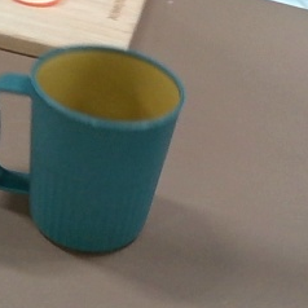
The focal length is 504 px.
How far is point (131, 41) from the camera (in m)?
0.528
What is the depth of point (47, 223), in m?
0.294
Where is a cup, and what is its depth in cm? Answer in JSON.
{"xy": [100, 168], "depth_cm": 25.7}
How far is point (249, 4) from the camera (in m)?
0.689
